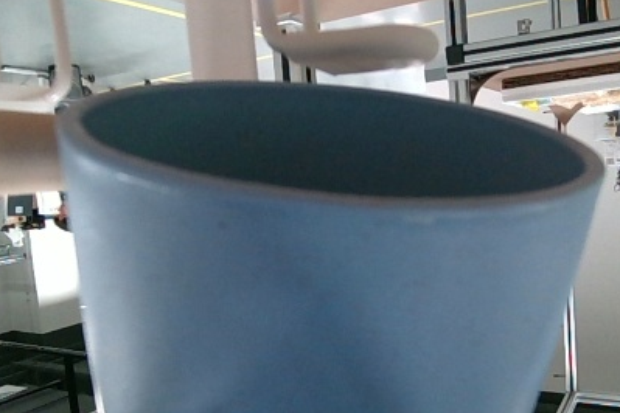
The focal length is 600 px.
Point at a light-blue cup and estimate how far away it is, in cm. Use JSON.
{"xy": [327, 270], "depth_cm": 6.9}
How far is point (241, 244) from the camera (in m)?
0.07
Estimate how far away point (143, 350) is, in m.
0.08
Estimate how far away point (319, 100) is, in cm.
12.0
